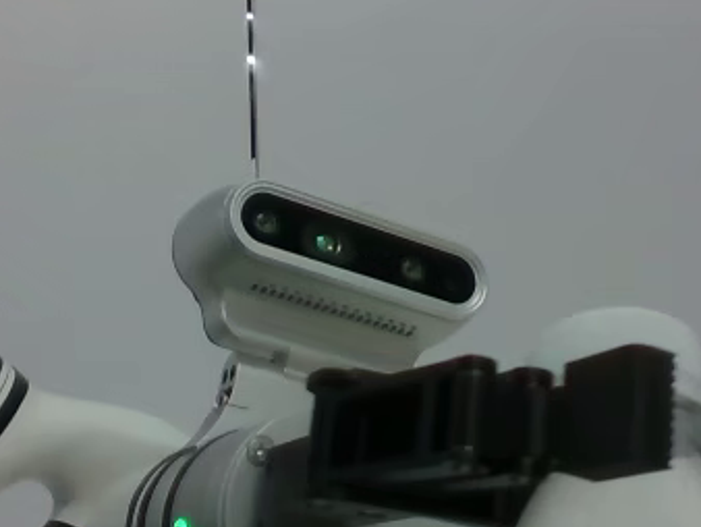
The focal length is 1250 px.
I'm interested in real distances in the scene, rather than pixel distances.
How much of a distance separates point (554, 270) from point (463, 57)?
0.501ft

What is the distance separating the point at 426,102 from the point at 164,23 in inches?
6.85

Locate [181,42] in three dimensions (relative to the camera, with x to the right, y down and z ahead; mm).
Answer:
(-106, -139, 795)

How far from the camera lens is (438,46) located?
82.2 centimetres

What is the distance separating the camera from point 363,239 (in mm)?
357

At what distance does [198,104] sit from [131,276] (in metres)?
0.116

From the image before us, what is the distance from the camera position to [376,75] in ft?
2.672

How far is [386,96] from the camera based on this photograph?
815 mm

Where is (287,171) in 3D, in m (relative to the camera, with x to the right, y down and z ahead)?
(-0.040, -0.059, 0.803)

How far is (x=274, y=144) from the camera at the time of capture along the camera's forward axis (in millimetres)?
803

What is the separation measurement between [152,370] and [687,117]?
39.2cm

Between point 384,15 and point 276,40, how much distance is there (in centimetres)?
7.2

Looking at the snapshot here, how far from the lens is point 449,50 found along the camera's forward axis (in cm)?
82.2

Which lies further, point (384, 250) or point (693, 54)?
point (693, 54)

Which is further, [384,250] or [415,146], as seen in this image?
[415,146]

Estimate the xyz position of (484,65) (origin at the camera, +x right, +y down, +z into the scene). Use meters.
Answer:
(0.088, -0.130, 0.826)

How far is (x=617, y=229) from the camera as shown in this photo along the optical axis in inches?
32.96

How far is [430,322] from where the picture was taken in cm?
36.6

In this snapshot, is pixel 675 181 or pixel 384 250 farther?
pixel 675 181

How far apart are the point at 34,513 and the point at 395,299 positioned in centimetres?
49.0

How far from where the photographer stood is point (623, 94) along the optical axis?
841 millimetres
